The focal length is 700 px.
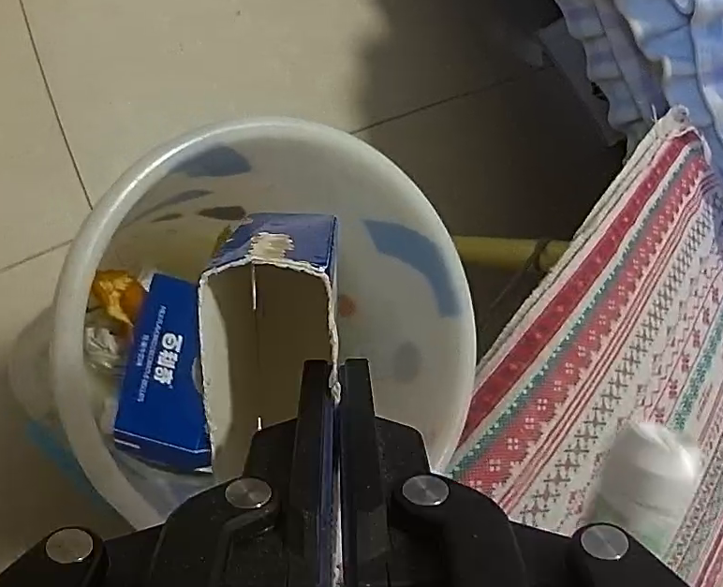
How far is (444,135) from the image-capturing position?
2.388 ft

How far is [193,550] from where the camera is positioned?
6.4cm

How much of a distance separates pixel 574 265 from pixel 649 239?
0.290 feet

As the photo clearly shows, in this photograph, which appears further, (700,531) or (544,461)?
(700,531)

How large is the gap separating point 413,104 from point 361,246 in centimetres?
44.9

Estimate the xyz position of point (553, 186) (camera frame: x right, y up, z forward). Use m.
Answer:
(0.288, 0.155, 0.841)

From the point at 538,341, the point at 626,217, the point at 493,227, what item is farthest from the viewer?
the point at 493,227

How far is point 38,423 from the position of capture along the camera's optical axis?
33.1 centimetres

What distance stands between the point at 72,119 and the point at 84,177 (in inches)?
2.26

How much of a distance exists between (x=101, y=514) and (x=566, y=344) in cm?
40.5

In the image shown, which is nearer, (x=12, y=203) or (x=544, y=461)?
(x=544, y=461)

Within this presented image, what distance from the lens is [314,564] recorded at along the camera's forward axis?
0.065m

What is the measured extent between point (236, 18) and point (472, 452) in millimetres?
521

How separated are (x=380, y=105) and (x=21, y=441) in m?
0.532

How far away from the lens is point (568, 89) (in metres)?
0.903

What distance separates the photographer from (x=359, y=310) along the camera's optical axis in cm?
33.8

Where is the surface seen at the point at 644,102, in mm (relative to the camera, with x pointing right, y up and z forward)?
(266, 171, 482)

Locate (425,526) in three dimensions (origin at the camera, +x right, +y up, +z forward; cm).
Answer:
(0.8, -3.0, 7.1)

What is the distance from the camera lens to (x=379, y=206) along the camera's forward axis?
285mm

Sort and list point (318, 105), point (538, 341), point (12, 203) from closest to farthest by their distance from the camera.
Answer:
point (538, 341) → point (12, 203) → point (318, 105)

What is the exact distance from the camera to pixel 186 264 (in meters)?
0.365

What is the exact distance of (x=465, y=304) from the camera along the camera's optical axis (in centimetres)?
27.8
